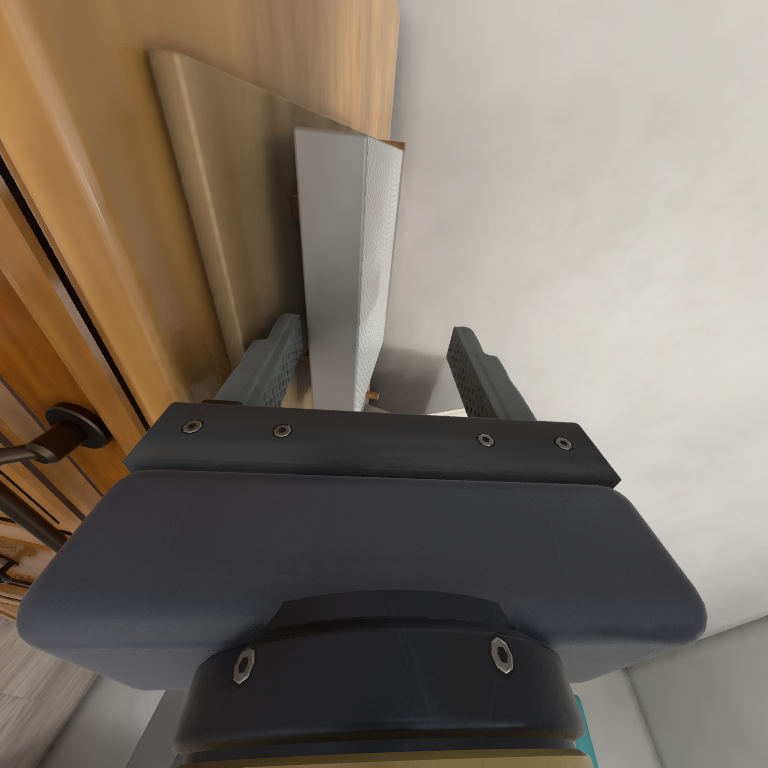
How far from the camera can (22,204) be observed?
0.09 m

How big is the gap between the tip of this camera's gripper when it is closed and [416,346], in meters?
0.49

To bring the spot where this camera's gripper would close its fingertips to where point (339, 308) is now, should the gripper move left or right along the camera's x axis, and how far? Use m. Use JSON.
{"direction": "left", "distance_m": 0.018}

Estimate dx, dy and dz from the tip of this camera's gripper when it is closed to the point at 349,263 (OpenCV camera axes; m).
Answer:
(-0.012, -0.028, -0.031)

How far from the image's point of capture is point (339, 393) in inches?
6.99

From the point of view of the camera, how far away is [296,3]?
0.446ft

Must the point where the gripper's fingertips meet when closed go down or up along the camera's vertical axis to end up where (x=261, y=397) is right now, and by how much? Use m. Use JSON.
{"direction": "down", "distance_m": 0.031}

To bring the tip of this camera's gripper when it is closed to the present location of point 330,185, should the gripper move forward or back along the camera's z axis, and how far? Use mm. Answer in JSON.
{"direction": "back", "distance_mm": 47}

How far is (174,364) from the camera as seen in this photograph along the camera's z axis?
0.10 metres

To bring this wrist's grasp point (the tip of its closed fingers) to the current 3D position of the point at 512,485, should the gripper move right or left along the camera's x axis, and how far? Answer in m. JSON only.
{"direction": "right", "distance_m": 0.032}

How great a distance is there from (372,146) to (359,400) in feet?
0.43

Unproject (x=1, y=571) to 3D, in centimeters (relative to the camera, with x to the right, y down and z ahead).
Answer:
(-49.1, 24.1, 37.8)

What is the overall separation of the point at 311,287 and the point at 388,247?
9.6 centimetres

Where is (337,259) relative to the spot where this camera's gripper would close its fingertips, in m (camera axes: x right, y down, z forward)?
(-0.017, -0.029, -0.031)

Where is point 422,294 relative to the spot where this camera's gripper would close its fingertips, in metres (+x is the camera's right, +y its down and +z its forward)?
(0.079, -0.148, 0.411)

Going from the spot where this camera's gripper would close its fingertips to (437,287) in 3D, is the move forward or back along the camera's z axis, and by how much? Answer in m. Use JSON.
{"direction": "forward", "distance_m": 0.398}

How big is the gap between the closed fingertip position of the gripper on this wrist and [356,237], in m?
0.05

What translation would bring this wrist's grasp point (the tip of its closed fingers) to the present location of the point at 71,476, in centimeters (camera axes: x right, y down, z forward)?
(-22.0, 9.2, 4.9)

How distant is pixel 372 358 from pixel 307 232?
0.11m

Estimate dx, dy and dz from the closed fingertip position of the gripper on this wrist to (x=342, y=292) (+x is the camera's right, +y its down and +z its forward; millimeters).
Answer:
(-16, -17, -22)
